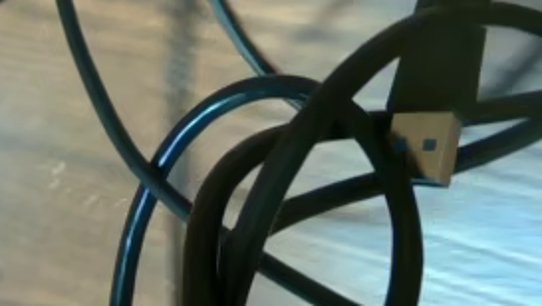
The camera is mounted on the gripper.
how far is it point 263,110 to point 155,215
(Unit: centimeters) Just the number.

7.6

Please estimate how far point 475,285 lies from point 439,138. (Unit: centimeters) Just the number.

11.1

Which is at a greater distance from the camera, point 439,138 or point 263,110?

point 263,110

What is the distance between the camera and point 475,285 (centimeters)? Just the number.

21.3

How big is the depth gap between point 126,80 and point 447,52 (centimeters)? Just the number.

11.7

